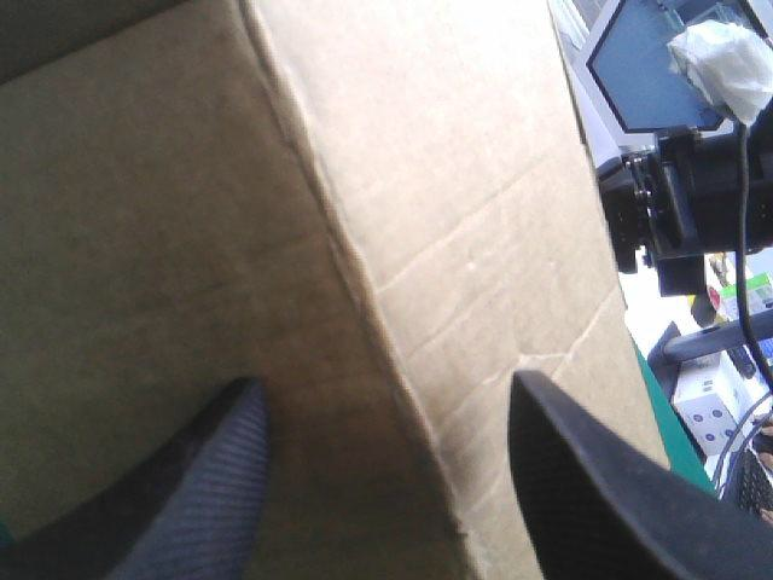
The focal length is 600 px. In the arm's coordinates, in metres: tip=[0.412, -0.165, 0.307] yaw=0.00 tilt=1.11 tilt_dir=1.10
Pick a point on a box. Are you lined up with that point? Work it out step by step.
Box: pixel (399, 303)
Spot straight below the gripper: (390, 417)
Gap right in the picture ~ -0.010 m
Gap up in the picture ~ 0.016 m
Picture right, in the arm's axes = (cos(yaw), sin(yaw)) = (cos(0.00), sin(0.00)) = (1.000, 0.000)
Picture up, in the arm's axes = (-sin(yaw), cos(yaw)) = (0.000, 1.000)
Move = gap right * picture right + gap up * picture up = -0.010 * (1.000, 0.000) + 0.016 * (0.000, 1.000) = (-0.010, 0.016) m
New position = tip + move = (0.412, -0.165) + (-0.010, 0.016) = (0.402, -0.149) m
Distance to move = sqrt((-0.010)**2 + 0.016**2) = 0.019 m
Lined up (within 0.02 m)? 0.019 < 0.02, so yes
